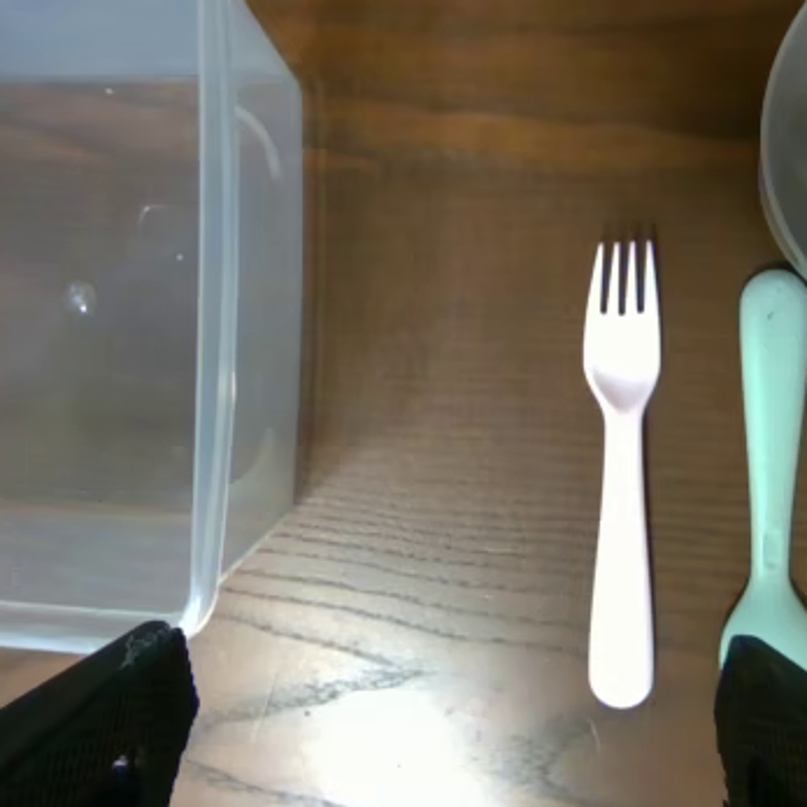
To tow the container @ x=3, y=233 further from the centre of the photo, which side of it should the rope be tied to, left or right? left
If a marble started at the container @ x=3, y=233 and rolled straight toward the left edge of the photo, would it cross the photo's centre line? no
